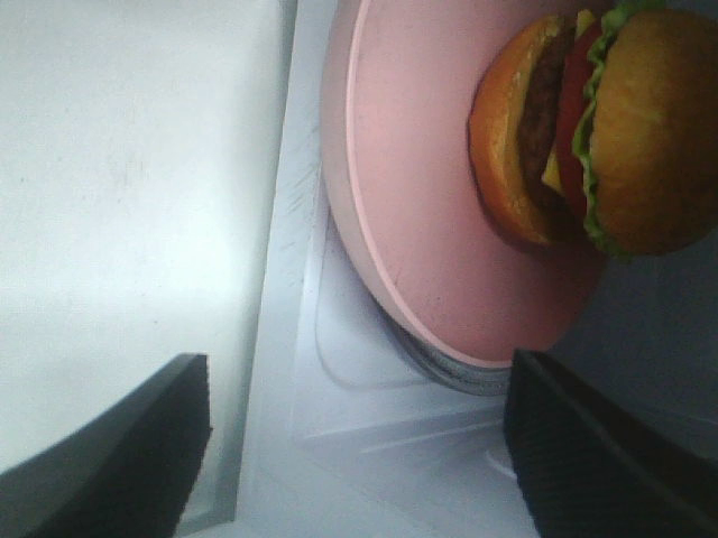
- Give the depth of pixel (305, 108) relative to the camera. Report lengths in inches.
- 8.7in
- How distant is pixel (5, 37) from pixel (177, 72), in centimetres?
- 5.9cm
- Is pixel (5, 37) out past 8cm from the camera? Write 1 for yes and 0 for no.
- 1
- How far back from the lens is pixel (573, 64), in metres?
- 0.233m
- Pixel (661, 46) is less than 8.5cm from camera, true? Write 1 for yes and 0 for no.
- 0
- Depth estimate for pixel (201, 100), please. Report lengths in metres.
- 0.233m
